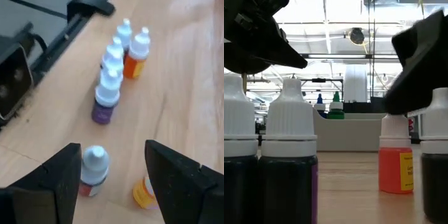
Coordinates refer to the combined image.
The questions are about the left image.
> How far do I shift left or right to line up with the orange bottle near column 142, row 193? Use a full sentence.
Measured sideways from the fingers, the position of the orange bottle near column 142, row 193 is 19 millimeters right.
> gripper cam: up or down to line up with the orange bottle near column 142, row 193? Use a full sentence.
The gripper, to aim squarely at the orange bottle near column 142, row 193, must move in the image down.
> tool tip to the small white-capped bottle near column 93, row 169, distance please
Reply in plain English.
Distance from the fingertips to the small white-capped bottle near column 93, row 169: 16 millimeters.
